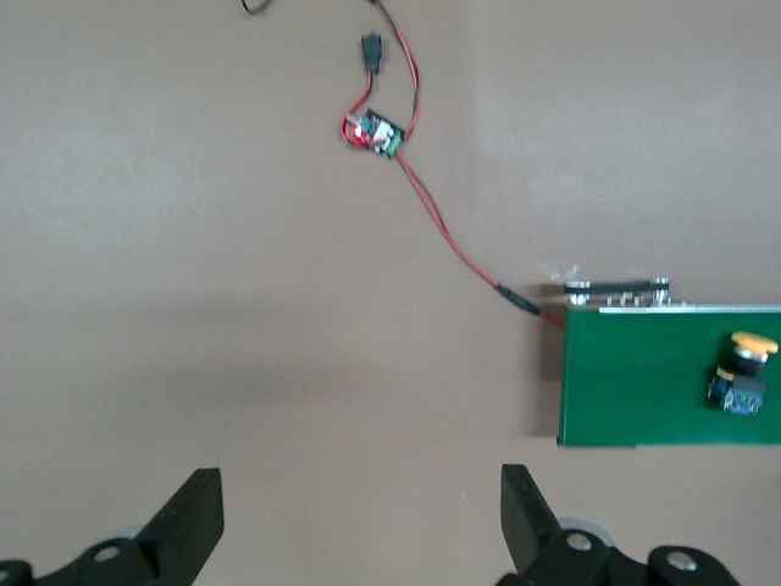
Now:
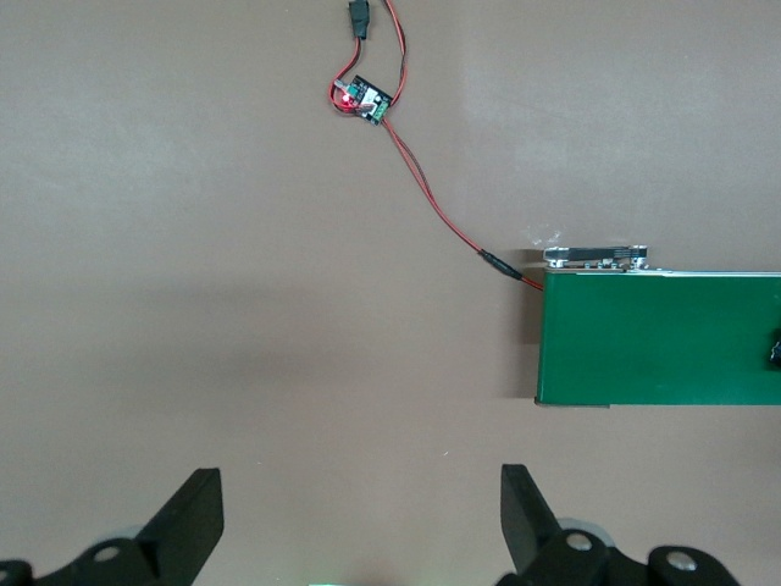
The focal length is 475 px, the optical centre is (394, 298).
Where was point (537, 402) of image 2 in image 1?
[559, 442]
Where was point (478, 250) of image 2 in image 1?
[495, 285]
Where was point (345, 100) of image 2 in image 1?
[358, 135]
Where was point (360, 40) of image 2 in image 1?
[372, 75]
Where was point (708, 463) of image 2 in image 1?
[738, 504]
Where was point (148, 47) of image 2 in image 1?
[157, 82]
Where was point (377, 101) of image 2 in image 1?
[390, 136]
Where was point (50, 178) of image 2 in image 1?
[54, 215]
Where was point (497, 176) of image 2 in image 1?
[513, 209]
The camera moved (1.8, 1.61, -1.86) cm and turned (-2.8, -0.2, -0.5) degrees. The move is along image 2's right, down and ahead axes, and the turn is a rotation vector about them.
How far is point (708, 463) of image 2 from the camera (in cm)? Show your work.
Same point in image 1: (738, 504)
Lens distortion: small
Corrected for the turn = (738, 504) rotated by (2.8, 0.2, 0.5) degrees = (732, 480)
Parallax in x = 732 − 708 = 24 px
Pixels from centre = 732 − 394 = 338 px
Depth = (focal length × move right − pixels from centre × move ahead) ÷ parallax = (475 × 1.8 − 338 × (-1.86)) ÷ 24 = (855 − (-628.68)) ÷ 24 = 1483.68 ÷ 24 = 61.8 cm
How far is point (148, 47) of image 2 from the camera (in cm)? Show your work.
Same point in image 1: (157, 82)
Lens distortion: small
Corrected for the turn = (157, 82) rotated by (2.8, 0.2, 0.5) degrees = (155, 52)
Parallax in x = 155 − 148 = 7 px, too small to triangulate
Estimated depth ≈ 53.1 cm
